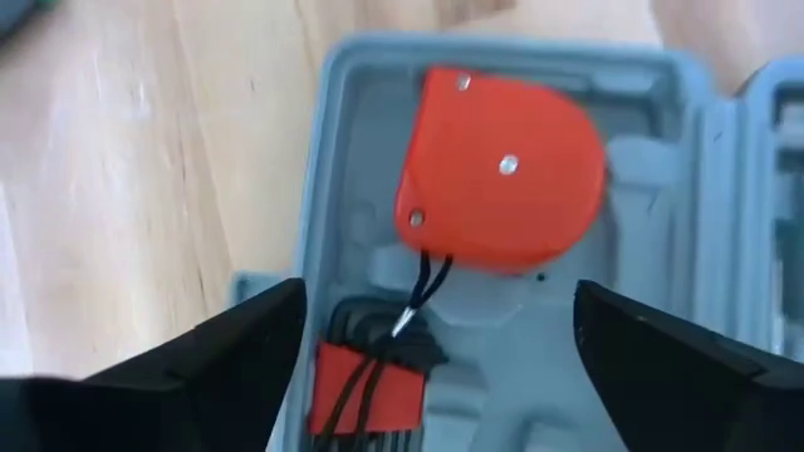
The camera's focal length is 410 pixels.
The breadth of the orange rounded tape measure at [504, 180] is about 54 mm.
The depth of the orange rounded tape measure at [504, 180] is 112 mm.
